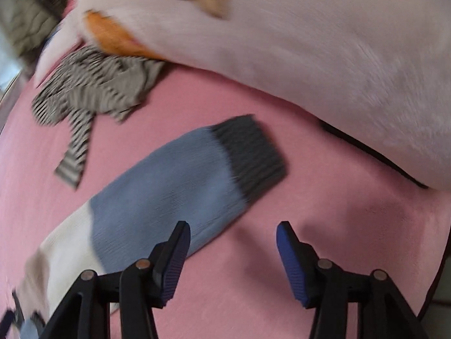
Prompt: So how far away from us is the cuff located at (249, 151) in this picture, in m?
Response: The camera is 0.175 meters from the cuff located at (249, 151).

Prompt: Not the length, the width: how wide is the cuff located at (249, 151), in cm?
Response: About 4.3 centimeters.

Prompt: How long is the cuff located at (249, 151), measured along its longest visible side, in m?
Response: About 0.075 meters, I think.

